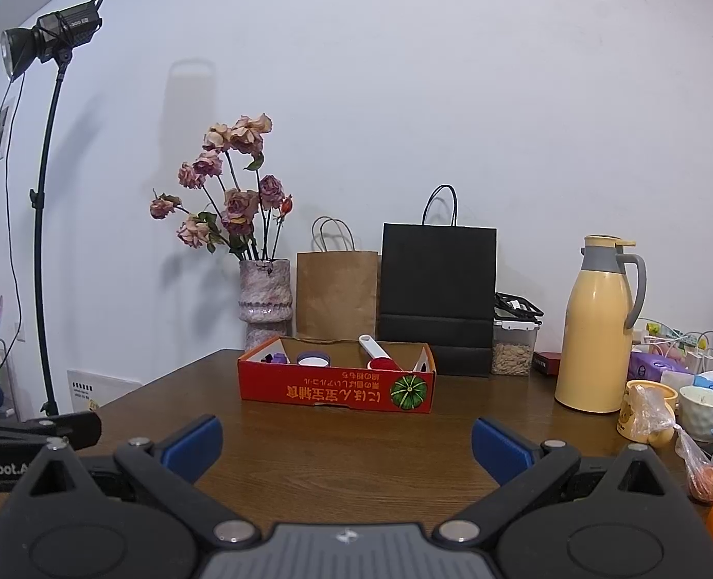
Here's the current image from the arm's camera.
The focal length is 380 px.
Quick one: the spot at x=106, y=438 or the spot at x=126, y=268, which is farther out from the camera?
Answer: spot at x=126, y=268
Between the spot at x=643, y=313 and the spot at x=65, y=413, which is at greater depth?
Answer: spot at x=65, y=413
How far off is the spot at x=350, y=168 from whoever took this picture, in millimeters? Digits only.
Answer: 953
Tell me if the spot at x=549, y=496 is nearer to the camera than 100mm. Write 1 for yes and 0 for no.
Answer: 1
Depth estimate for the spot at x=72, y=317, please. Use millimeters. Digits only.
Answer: 1152
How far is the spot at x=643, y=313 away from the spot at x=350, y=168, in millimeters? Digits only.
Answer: 895
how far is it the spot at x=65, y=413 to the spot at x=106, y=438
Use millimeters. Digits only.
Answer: 1190
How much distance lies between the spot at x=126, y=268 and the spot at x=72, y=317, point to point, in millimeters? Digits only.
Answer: 363
